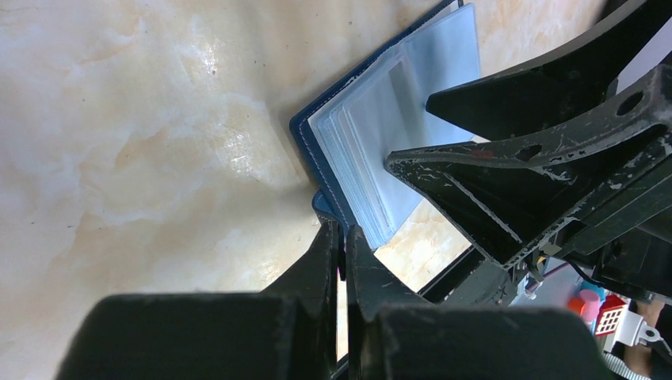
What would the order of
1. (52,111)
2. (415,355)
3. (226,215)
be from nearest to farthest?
(415,355) → (52,111) → (226,215)

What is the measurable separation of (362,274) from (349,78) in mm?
117

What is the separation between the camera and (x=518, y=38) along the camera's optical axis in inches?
11.63

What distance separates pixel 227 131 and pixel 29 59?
0.064 metres

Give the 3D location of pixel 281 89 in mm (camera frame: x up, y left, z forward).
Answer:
(46, 27, 157)

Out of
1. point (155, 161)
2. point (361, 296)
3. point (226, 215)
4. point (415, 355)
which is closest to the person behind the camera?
point (415, 355)

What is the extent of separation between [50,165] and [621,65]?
0.227m

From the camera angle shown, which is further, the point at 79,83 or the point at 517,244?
the point at 517,244

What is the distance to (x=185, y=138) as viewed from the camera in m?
0.134

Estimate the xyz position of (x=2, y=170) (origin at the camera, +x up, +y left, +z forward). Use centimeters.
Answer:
(0.6, 10.1, 10.2)

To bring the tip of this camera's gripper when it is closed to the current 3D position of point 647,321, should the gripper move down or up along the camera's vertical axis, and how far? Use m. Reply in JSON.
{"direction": "down", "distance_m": 0.408}

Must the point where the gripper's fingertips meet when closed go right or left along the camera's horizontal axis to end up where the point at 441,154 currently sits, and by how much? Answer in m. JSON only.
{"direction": "right", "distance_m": 0.046}

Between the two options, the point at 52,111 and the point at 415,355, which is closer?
the point at 415,355

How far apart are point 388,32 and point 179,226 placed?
0.486 ft

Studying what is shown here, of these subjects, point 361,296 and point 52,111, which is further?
point 52,111

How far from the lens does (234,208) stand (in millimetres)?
156

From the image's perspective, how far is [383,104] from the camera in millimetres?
186

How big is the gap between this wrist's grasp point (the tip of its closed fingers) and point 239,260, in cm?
5.3

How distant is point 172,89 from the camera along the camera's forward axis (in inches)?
4.97

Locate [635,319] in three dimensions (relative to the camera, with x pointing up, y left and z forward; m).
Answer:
(-0.423, -0.960, 1.107)

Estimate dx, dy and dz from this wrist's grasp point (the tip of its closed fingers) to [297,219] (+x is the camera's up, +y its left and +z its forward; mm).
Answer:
(4, 23, 33)

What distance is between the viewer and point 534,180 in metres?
0.138

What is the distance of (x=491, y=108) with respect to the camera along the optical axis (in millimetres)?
194

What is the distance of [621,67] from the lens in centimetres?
15.2

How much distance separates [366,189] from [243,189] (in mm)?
69

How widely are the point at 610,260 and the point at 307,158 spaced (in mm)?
388

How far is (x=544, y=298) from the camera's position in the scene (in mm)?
565
